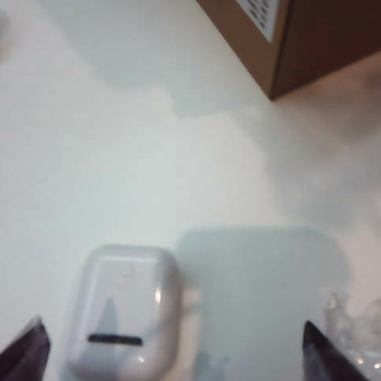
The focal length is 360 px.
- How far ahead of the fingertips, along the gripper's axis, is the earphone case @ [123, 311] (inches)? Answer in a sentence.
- Moving straight along its axis, the tool tip reaches the level of the earphone case @ [123, 311] after 1.7in.
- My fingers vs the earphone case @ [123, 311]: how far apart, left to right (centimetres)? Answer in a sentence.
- The sideways correction needed to align the end effector with the earphone case @ [123, 311] is 2.7cm left.
